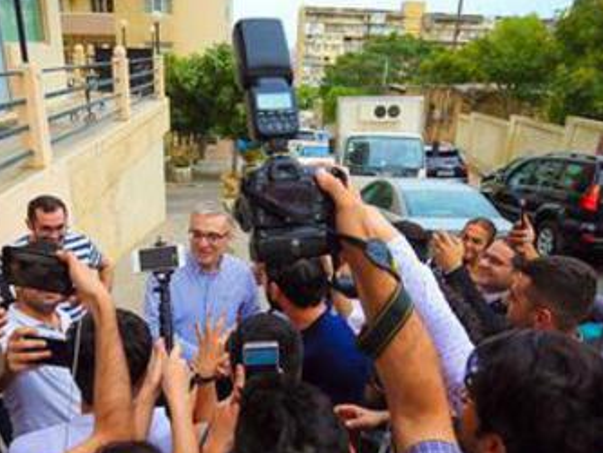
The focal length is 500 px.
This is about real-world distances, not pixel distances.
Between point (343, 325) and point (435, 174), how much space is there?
1277cm

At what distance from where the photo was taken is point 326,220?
1498 millimetres

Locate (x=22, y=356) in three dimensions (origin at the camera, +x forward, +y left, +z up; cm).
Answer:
(162, 95, -44)

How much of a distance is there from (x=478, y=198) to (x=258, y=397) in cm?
663

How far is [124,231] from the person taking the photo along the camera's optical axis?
363 inches

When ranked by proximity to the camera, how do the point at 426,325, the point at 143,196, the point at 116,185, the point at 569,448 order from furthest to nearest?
the point at 143,196
the point at 116,185
the point at 426,325
the point at 569,448

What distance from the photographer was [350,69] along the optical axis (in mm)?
44018

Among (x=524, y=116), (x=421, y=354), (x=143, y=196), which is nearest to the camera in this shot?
(x=421, y=354)

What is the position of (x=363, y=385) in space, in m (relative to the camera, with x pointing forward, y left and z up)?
(2.24, -0.27, -0.70)

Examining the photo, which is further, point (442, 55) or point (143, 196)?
point (442, 55)

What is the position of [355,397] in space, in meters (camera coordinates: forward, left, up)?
(2.24, -0.23, -0.76)

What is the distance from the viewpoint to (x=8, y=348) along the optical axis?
5.37 feet

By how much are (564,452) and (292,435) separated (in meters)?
0.58

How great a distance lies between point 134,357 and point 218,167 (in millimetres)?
24455

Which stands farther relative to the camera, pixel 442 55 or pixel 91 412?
pixel 442 55

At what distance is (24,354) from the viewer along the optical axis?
163 centimetres

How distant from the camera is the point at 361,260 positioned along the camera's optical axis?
1330mm

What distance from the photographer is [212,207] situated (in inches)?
128

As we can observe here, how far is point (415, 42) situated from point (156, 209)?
123ft

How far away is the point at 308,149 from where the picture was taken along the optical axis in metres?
16.1

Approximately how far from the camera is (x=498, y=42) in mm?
22557

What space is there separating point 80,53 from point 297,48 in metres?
68.5

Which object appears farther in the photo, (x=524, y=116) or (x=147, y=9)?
(x=147, y=9)
